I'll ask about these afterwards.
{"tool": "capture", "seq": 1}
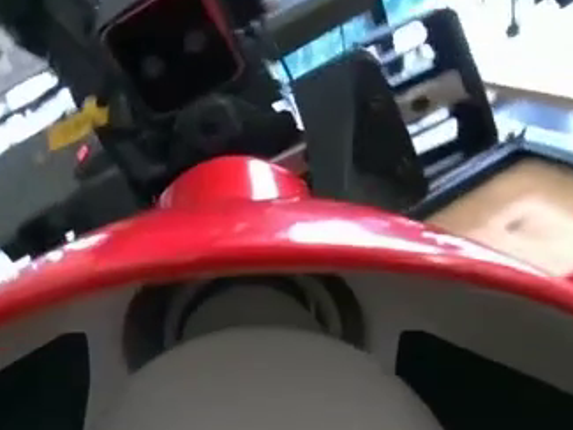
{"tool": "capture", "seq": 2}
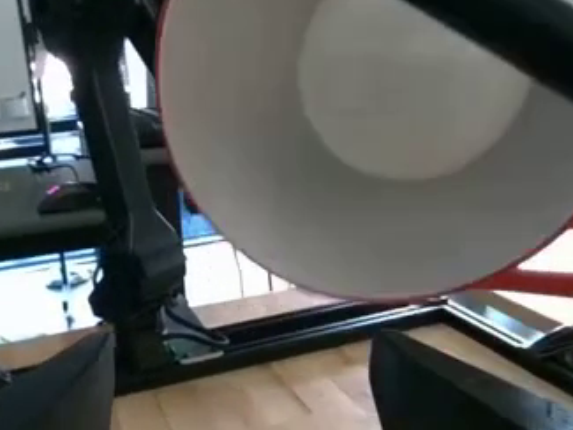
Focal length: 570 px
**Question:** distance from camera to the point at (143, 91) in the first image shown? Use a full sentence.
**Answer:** The point at (143, 91) in the first image shown is at a depth of 21.6 centimetres.

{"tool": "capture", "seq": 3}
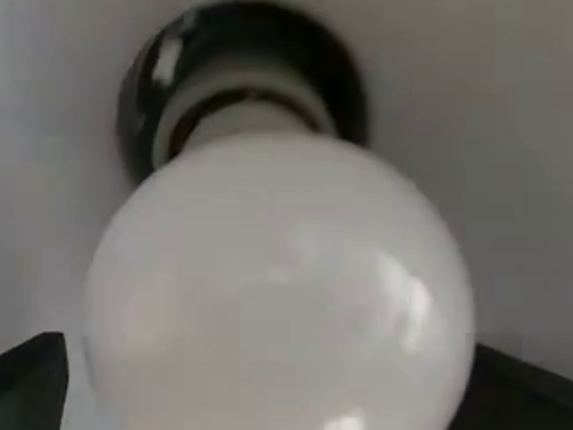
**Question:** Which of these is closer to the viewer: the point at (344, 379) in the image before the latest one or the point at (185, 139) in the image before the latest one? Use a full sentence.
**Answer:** Out of the point at (344, 379) in the image before the latest one and the point at (185, 139) in the image before the latest one, closest to the camera is the point at (185, 139) in the image before the latest one.

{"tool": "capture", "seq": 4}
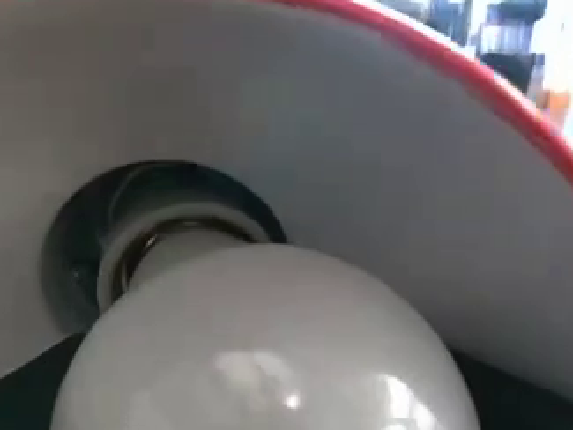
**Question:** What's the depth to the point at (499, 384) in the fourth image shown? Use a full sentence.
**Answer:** The range from the camera to the point at (499, 384) in the fourth image shown is 8.3 centimetres.

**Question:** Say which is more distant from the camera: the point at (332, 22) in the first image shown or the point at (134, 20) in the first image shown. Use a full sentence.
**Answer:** Of the point at (332, 22) in the first image shown and the point at (134, 20) in the first image shown, the more remote from the camera is the point at (332, 22) in the first image shown.

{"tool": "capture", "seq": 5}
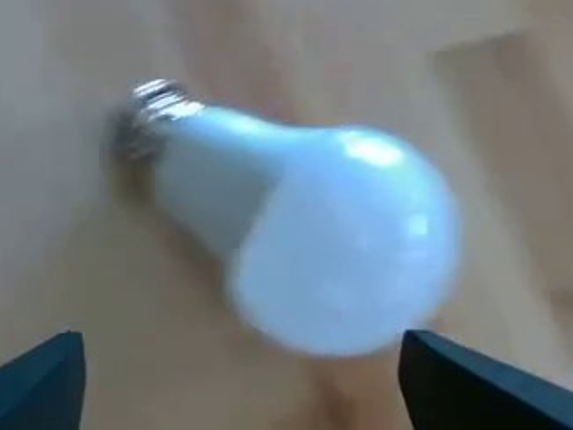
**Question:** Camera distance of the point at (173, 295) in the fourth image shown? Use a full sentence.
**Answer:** In camera coordinates, the point at (173, 295) in the fourth image shown has a depth of 6.7 centimetres.

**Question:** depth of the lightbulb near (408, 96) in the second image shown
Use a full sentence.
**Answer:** In camera coordinates, the lightbulb near (408, 96) in the second image shown has a depth of 18.0 centimetres.

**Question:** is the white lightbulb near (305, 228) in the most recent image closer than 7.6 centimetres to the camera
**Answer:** No.

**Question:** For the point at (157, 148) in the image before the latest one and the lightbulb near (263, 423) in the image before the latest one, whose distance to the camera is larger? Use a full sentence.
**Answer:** In terms of distance to the camera, between the point at (157, 148) in the image before the latest one and the lightbulb near (263, 423) in the image before the latest one the larger belongs to the point at (157, 148) in the image before the latest one.

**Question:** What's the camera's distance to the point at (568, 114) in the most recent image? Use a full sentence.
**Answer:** The picture puts the point at (568, 114) in the most recent image at a depth of 23.2 centimetres.

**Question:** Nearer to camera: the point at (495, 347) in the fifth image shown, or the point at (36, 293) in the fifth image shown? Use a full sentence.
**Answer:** Of the point at (495, 347) in the fifth image shown and the point at (36, 293) in the fifth image shown, nearest the camera position is the point at (36, 293) in the fifth image shown.

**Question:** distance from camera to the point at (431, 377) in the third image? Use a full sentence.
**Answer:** The camera is separated from the point at (431, 377) in the third image by 7.2 centimetres.

